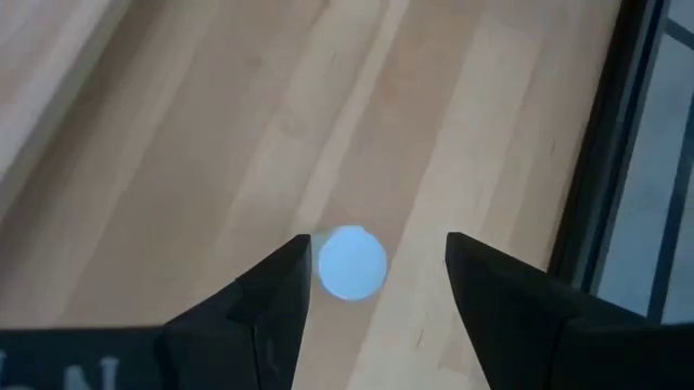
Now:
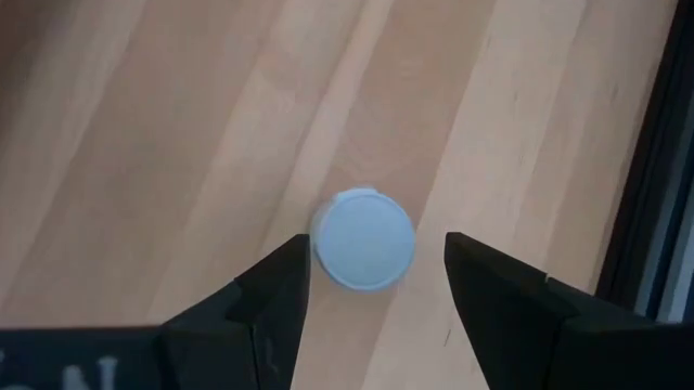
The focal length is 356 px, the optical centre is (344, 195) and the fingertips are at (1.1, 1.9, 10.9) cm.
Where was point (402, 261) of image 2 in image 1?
[380, 277]
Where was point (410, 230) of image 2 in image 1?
[383, 253]
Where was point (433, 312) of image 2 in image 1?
[407, 320]
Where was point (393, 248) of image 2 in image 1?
[376, 267]
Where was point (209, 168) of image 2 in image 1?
[232, 201]
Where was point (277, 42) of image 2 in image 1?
[288, 103]
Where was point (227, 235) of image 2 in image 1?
[244, 255]
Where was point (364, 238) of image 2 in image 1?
[356, 260]
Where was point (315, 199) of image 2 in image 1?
[316, 226]
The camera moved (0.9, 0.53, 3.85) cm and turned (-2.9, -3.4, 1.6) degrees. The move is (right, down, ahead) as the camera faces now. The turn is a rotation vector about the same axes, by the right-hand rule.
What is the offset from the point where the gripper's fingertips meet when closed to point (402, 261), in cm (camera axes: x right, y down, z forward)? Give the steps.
Match in image 1: (380, 277)
Lens distortion: small
Without the rotation = (380, 277) rotated by (2.9, 3.4, -1.6) degrees = (403, 257)
Parallax in y = 257 - 261 = -4 px, too small to triangulate
Estimated depth: about 9.7 cm
Right of the camera = (x - centre x) * depth / focal length = (402 - 344) * 9.7 / 356 = 1.6 cm
Down from the camera = (y - centre y) * depth / focal length = (261 - 195) * 9.7 / 356 = 1.8 cm
Offset = (right, down, depth) - fingertips = (1.6, 1.8, 9.7) - (1.1, 1.9, 10.9) = (0.5, -0.1, -1.2) cm
Would closing now pinch that exact spot? yes
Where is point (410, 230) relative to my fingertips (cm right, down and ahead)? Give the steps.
Match in image 1: (383, 253)
Lens distortion: small
Without the rotation = (383, 253) rotated by (2.9, 3.4, -1.6) degrees = (406, 234)
Parallax in x = 406 - 410 = -4 px, too small to triangulate
Estimated depth: about 9.8 cm
Right of the camera = (x - centre x) * depth / focal length = (410 - 344) * 9.8 / 356 = 1.8 cm
Down from the camera = (y - centre y) * depth / focal length = (230 - 195) * 9.8 / 356 = 1.0 cm
Offset = (right, down, depth) - fingertips = (1.8, 1.0, 9.8) - (1.1, 1.9, 10.9) = (0.7, -0.9, -1.1) cm
Would closing now pinch that exact spot? maybe
